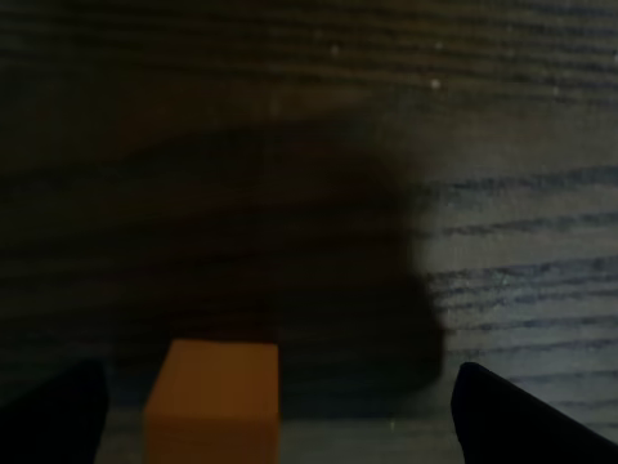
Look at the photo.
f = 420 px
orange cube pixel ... (x=214, y=400)
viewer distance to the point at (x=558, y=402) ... 11 cm
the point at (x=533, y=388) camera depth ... 11 cm
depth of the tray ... tray not found
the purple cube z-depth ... can't see any purple cube
